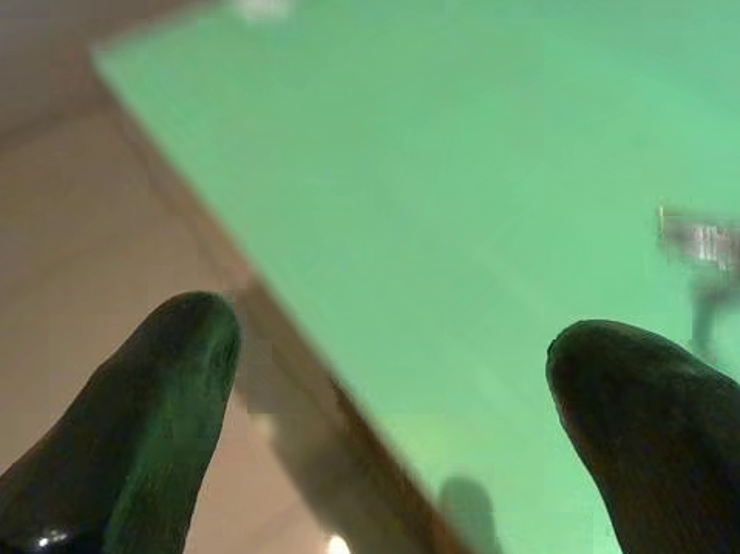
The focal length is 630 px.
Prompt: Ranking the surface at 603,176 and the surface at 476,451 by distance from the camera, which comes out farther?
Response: the surface at 603,176

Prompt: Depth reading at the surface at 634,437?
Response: 7.9 cm

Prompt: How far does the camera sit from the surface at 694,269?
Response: 24.5 cm

